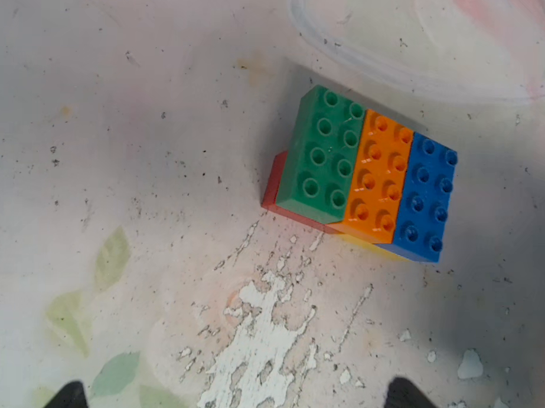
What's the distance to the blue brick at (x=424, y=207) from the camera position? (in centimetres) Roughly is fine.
The depth is 22 cm.
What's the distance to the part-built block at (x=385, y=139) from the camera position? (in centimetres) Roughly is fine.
The depth is 23 cm.
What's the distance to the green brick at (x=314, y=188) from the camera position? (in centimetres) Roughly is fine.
The depth is 20 cm.
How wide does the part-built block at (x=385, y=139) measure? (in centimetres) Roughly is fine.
I'd estimate 3 cm.
